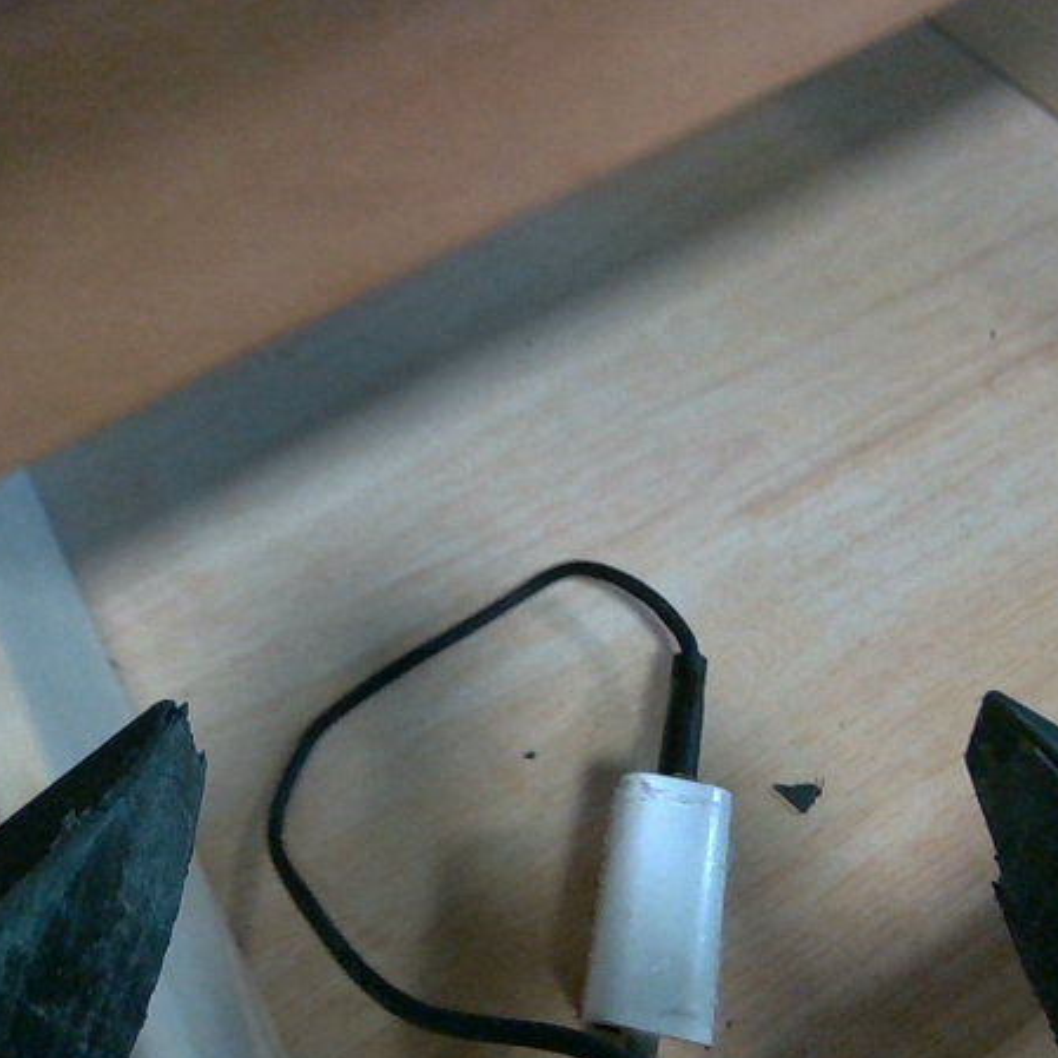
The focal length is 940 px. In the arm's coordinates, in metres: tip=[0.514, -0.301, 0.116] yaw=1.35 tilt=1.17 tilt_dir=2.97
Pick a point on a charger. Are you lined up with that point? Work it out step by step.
Charger: at (658, 901)
Spot straight below the gripper: (573, 1001)
Offset right in the picture ≈ 0.017 m
Offset up in the picture ≈ 0.010 m
Picture right, in the arm's axes = (cos(yaw), sin(yaw)) = (cos(1.35), sin(1.35)) = (0.219, 0.976)
Picture up, in the arm's axes = (-sin(yaw), cos(yaw)) = (-0.976, 0.219)
Move = offset right × picture right + offset up × picture up = 0.017 × (0.219, 0.976) + 0.010 × (-0.976, 0.219) = (-0.006, 0.019) m
Goal = tip + move = (0.514, -0.301) + (-0.006, 0.019) = (0.508, -0.282) m
Distance to move = √((-0.006)² + 0.019²) = 0.01992 m
Lined up (within 0.02 m)? 0.01992 < 0.02, so yes
